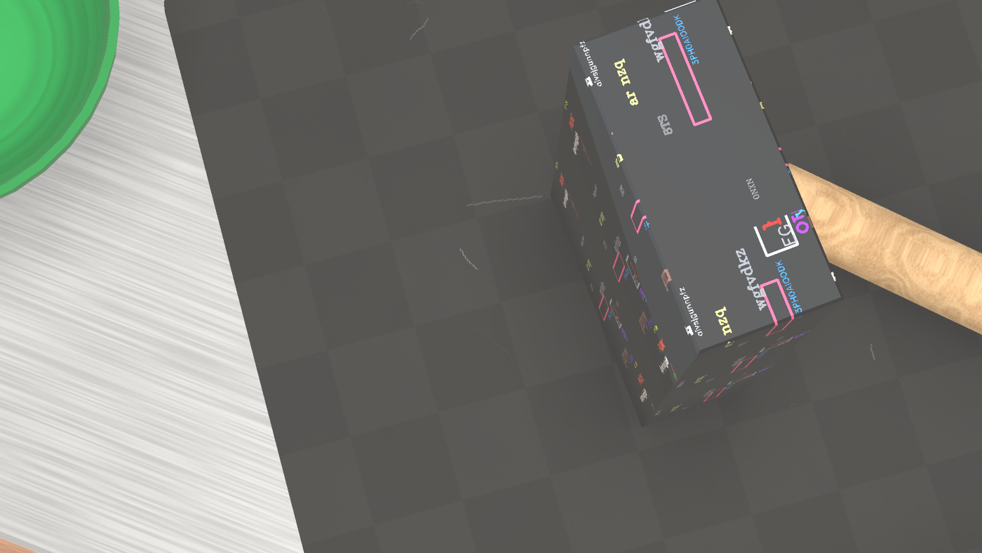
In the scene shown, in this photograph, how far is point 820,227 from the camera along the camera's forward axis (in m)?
0.614

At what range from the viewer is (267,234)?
637mm

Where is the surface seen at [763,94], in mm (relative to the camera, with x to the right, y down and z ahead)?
(96, -64, 647)

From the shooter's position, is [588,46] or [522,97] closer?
[588,46]

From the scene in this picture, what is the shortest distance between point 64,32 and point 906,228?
0.297 meters

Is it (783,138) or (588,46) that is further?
(783,138)

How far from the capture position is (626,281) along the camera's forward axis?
535mm

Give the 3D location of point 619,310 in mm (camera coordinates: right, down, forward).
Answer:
(40, 11, 572)

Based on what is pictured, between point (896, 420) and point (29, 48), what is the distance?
1.070 ft

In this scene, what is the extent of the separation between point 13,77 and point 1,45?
0.042ft

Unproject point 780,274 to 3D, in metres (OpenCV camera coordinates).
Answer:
(0.073, -0.001, 0.463)

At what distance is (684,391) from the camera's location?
0.550 meters

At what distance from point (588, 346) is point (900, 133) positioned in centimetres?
13.3

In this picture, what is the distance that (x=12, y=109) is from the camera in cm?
64.1

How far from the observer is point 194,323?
63.1 cm

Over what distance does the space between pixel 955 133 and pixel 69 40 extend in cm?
31.1

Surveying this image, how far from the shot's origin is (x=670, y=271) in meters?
0.463

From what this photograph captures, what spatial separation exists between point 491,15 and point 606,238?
140 millimetres

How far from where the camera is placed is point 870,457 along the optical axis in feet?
2.045

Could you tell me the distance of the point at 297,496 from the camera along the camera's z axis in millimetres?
620
